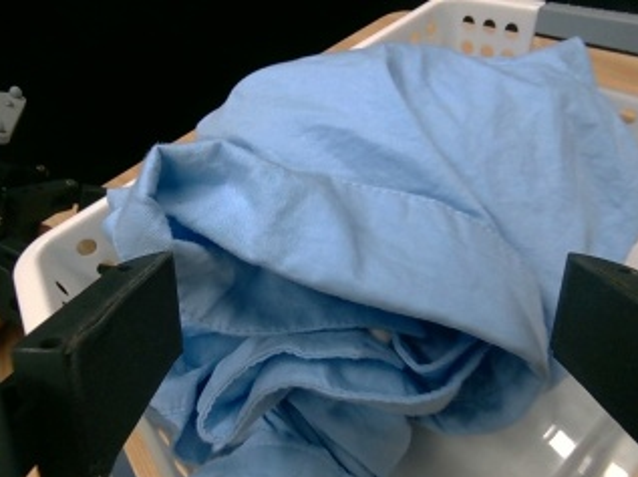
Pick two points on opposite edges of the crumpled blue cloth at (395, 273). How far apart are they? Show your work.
True size ≈ 13.9 cm
Endpoints: (300, 59), (466, 432)
Size in pixels = sqrt((466 - 300)^2 + (432 - 59)^2) = 408 px
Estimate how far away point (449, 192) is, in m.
0.123
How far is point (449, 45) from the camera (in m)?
0.284
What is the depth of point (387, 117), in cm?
13.0
